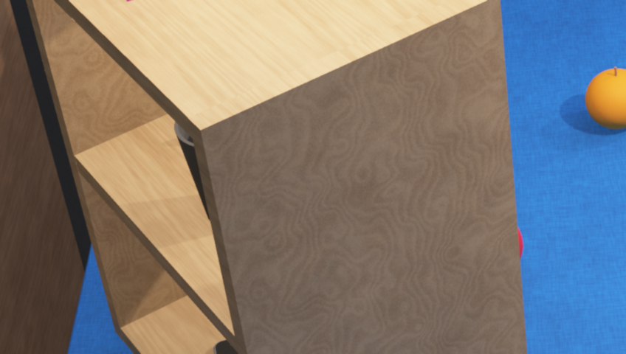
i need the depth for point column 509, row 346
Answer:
Roughly 1.5 m.
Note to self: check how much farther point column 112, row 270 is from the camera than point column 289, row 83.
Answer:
Roughly 0.4 m.
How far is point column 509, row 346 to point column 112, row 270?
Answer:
Roughly 0.4 m.
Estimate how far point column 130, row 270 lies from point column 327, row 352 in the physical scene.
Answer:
Roughly 0.3 m.
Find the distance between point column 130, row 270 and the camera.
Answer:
Roughly 1.6 m.
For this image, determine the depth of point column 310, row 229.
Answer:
Roughly 1.3 m.
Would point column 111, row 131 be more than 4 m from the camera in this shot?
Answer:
No.
